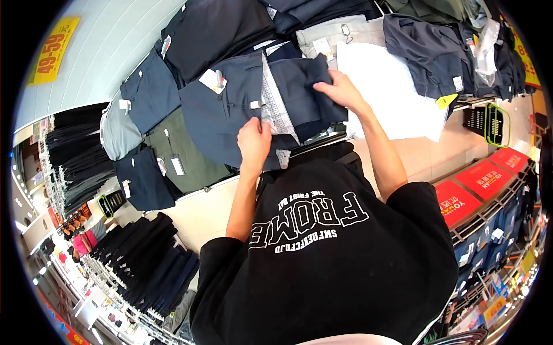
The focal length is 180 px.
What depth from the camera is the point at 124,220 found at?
1.837 m

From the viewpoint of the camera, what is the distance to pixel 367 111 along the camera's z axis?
0.315m

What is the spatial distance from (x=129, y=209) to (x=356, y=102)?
2926 mm

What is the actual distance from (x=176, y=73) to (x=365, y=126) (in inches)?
25.61

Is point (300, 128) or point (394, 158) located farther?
point (300, 128)

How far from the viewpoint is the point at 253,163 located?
1.304ft

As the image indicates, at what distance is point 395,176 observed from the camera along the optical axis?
0.331m

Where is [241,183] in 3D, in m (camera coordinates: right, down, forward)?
(-0.097, 0.023, 0.405)

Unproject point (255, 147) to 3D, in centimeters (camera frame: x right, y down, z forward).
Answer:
(-6.3, -5.9, 39.6)

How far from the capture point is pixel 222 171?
62.2 centimetres

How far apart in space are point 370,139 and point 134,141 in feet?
3.022

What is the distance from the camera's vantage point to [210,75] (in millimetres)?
416

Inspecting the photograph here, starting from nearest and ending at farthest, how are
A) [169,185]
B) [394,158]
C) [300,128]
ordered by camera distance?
[394,158], [300,128], [169,185]

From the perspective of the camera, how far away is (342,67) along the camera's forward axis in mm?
432

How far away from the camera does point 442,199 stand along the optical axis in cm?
93.1

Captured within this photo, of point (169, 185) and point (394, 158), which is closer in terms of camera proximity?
point (394, 158)

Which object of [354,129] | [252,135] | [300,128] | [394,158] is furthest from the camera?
[354,129]

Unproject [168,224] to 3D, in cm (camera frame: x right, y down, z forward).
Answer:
(-134.9, 59.8, 170.1)

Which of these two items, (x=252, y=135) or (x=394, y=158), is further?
(x=252, y=135)

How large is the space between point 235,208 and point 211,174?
26.2cm

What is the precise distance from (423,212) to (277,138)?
39.7 centimetres

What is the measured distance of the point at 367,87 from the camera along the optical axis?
447 millimetres

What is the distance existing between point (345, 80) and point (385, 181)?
23.9 centimetres
